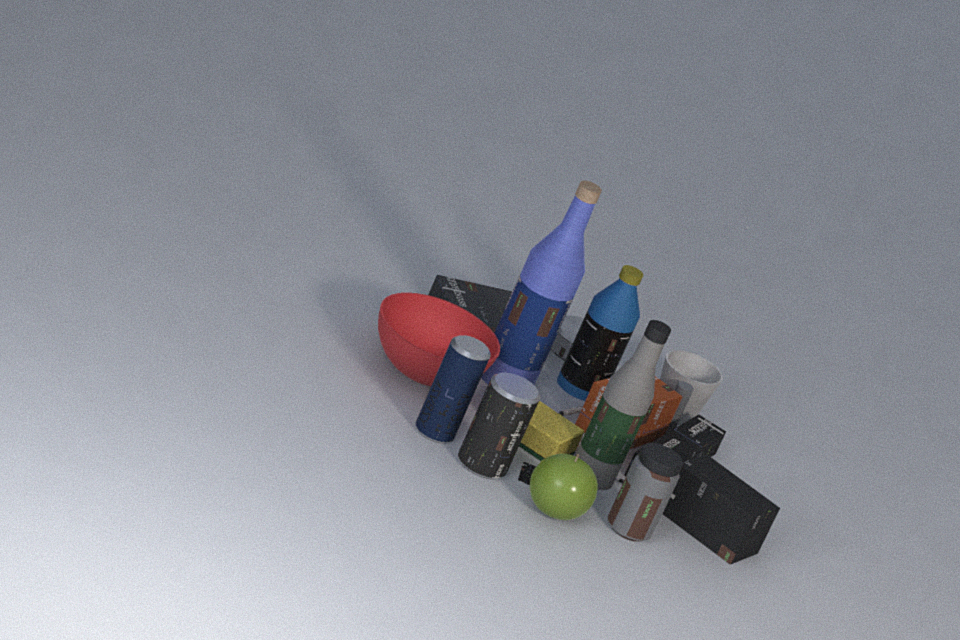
Operator: How far off is the bowl near (x=426, y=333) from the jar near (x=645, y=492)?
Robot: about 0.43 m
Operator: Work out how far the point at (x=548, y=427) is from the bottle near (x=602, y=335).
Robot: about 0.20 m
Operator: Estimate depth: the bowl near (x=426, y=333).
Robot: about 4.84 m
Operator: Tell me if the bottle near (x=602, y=335) is beyond 8 m from the camera.
Robot: no
Operator: Report the depth value at the point at (x=424, y=326).
Robot: about 4.84 m
Operator: Is the jar near (x=645, y=492) further away from the camera than the point at (x=926, y=290)?
Robot: no
